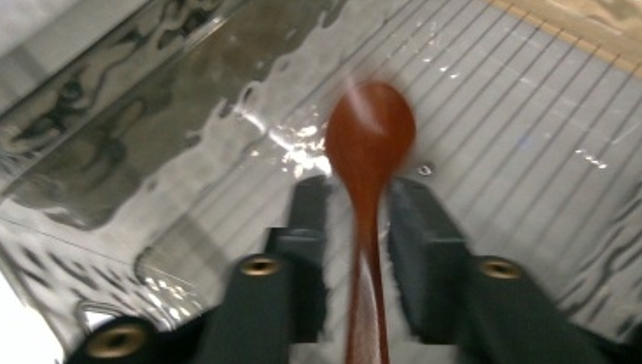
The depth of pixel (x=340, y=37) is 21.6 centimeters.
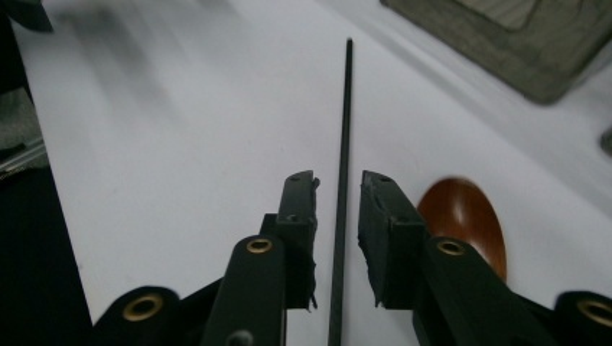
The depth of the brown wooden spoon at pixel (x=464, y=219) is 14.0 centimeters.
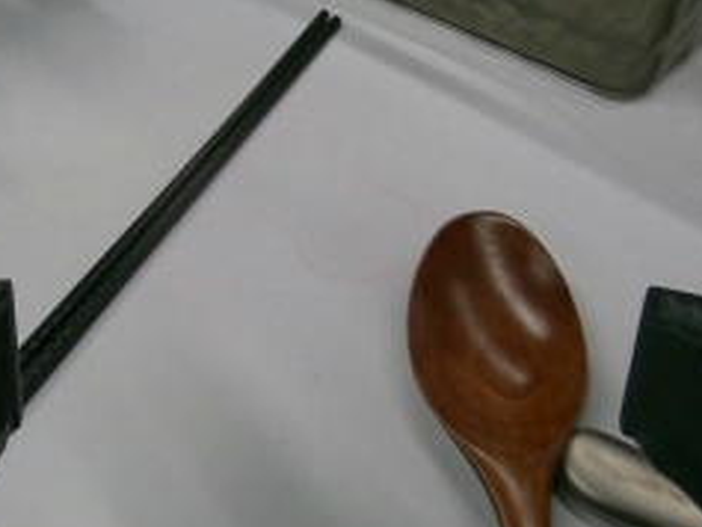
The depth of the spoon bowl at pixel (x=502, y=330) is 16.2 centimeters.
